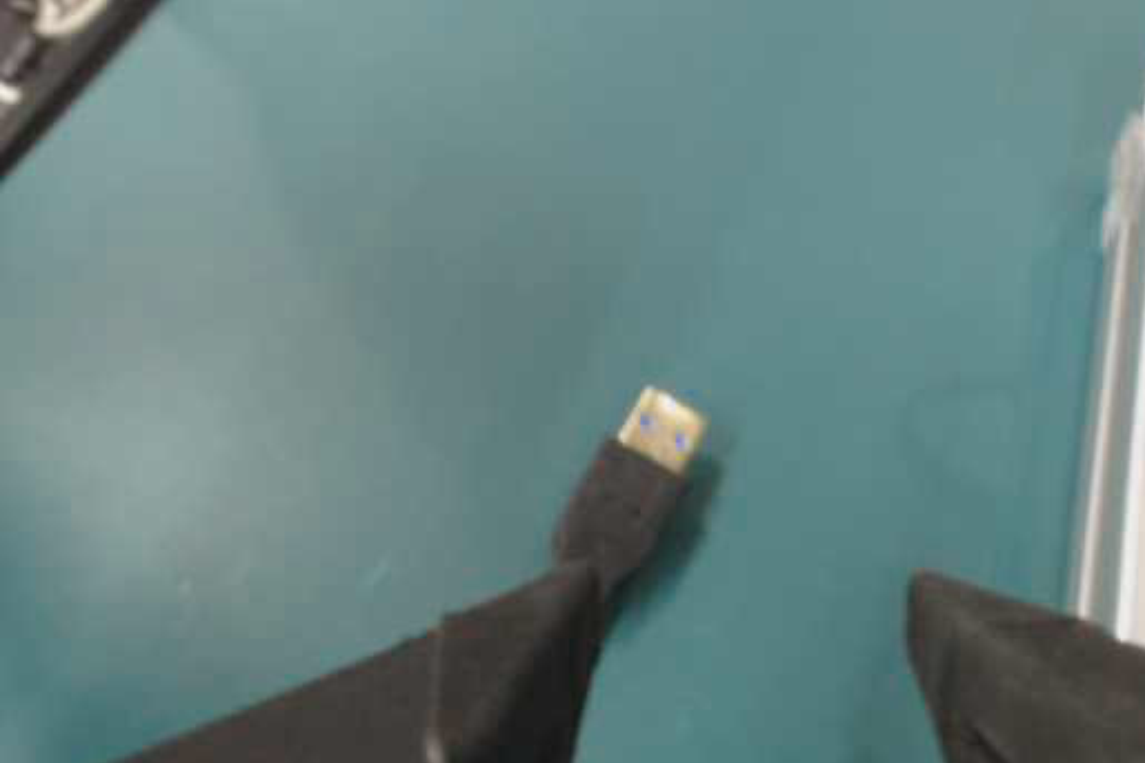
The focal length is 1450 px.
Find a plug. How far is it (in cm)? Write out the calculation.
Pixel: (661, 430)
Endpoints: (588, 470), (672, 515)
Size in pixels = sqrt((672 - 588)^2 + (515 - 470)^2) = 95 px
Real size: about 1.5 cm
Depth = focal length * real size / size in pixels = 1450 * 1.5 / 95 = 22.9 cm
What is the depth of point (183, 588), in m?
0.23
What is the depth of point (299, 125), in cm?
27.7
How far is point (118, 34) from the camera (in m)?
0.28
